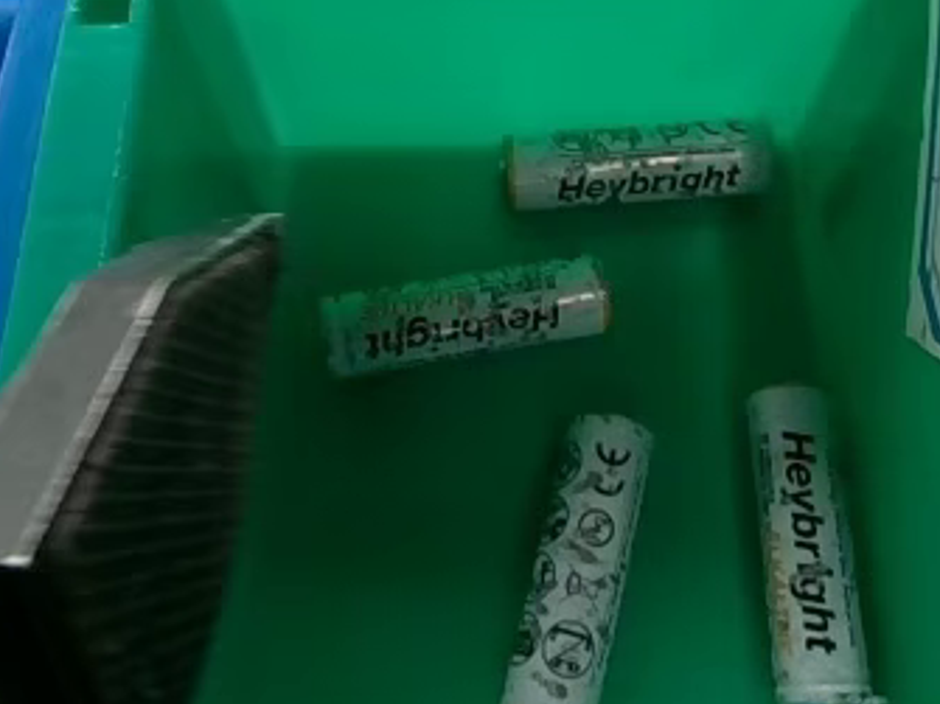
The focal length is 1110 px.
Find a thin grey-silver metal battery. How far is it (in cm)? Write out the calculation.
Location: (700, 161)
Endpoints: (509, 172), (769, 155)
Apparent size = √((769 - 509)² + (172 - 155)²) = 261 px
Real size ≈ 4.9 cm
Depth = focal length × real size / apparent size = 1110 × 4.9 / 261 = 20.8 cm
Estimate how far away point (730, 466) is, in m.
0.19
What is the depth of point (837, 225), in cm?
19.0
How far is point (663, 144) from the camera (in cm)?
20.5
